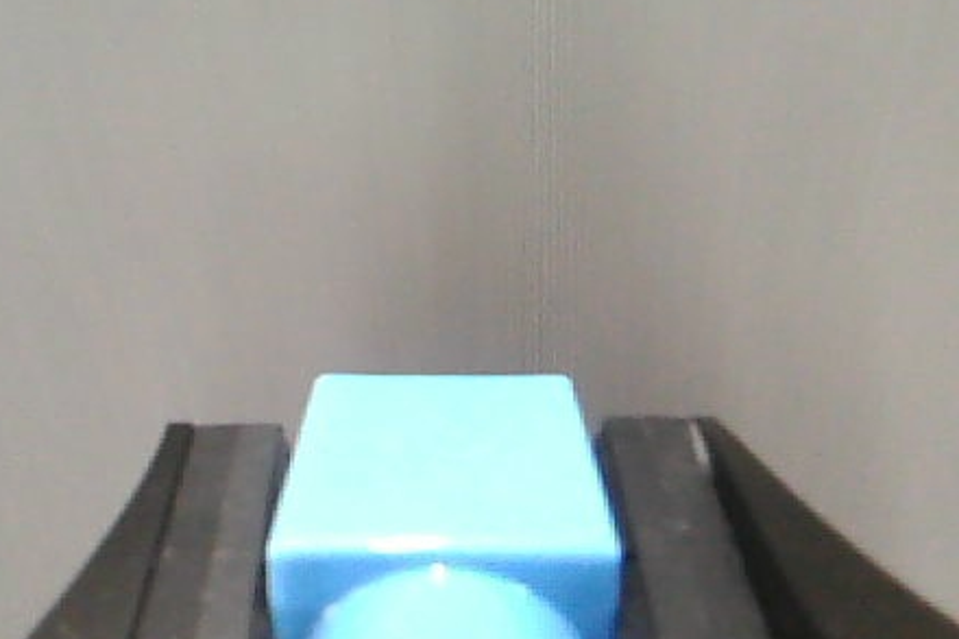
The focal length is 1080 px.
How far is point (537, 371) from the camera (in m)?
0.35
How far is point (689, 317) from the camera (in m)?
0.34
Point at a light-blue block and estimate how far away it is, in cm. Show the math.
Pixel: (445, 555)
Opposite edges: (269, 571), (617, 571)
Size in the image = 617 - 269 = 348 px
Physical size ≈ 2.8 cm
Depth = focal length × physical size / size in the image = 1080 × 2.8 / 348 = 8.7 cm
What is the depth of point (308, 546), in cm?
8.6
